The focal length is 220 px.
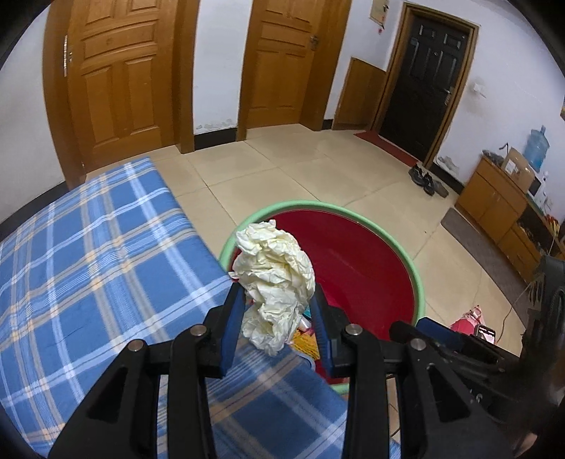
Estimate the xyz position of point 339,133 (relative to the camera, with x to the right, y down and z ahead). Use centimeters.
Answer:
(65.6, -110.8, 214.9)

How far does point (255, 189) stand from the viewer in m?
1.204

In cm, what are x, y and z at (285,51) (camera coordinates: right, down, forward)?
(4.5, -158.4, 139.5)

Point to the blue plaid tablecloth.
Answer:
(88, 265)

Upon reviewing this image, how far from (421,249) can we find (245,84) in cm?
159.9

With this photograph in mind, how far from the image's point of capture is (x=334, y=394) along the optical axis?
0.126 metres

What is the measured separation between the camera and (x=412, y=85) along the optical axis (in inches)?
69.88

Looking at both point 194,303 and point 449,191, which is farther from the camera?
point 449,191

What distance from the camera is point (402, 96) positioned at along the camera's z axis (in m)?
1.961

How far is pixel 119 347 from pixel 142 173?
242 millimetres

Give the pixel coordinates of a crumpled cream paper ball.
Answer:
(275,279)

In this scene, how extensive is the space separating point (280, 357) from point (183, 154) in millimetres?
1553

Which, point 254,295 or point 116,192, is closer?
point 254,295

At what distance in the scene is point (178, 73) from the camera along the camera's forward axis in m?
0.996

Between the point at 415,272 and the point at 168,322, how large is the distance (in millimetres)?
276

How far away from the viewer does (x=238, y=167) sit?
4.393 ft

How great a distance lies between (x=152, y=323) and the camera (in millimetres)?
140

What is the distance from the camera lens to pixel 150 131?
126.5cm

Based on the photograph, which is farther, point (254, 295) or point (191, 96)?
point (191, 96)
